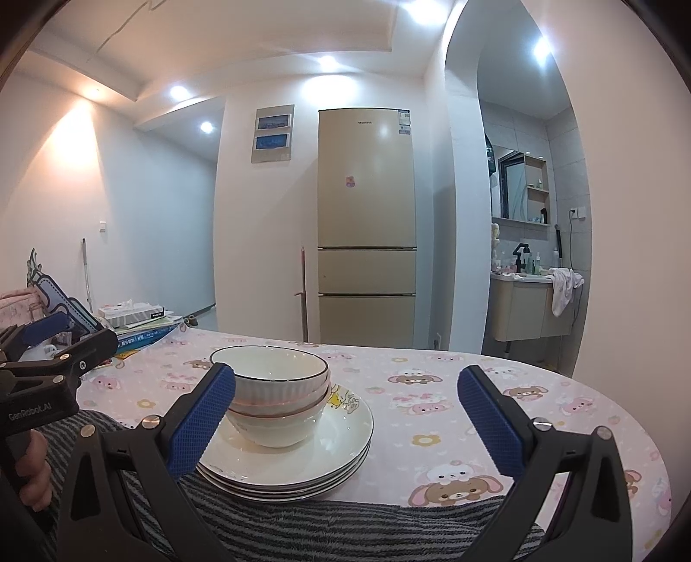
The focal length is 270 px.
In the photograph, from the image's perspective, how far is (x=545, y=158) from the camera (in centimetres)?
164.7

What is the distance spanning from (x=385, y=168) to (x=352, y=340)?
37.20 inches

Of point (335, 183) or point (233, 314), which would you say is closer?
point (335, 183)

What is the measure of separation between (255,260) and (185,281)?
1972 mm

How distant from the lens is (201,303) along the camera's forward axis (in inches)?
139.79

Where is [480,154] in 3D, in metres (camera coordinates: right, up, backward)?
(0.823, 0.814, -1.307)

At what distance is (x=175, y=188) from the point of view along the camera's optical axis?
9.041 feet

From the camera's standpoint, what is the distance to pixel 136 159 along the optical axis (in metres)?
1.962

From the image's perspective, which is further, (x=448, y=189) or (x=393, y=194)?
(x=448, y=189)

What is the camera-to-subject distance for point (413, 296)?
1381 mm

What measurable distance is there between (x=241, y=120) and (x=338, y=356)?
2118 mm

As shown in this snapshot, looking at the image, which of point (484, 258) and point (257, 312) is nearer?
point (484, 258)

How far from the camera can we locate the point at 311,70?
5.286 feet

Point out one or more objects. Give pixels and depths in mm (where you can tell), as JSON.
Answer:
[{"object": "striped cloth", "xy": [346, 528]}, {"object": "refrigerator", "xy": [367, 225], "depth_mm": 1341}, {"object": "plates", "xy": [341, 437], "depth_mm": 262}]

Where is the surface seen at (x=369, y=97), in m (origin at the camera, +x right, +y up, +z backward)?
(0.195, 1.500, -1.690)

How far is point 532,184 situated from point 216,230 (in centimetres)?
262.9

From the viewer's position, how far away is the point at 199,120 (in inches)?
83.35

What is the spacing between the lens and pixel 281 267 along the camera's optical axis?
188.8 cm
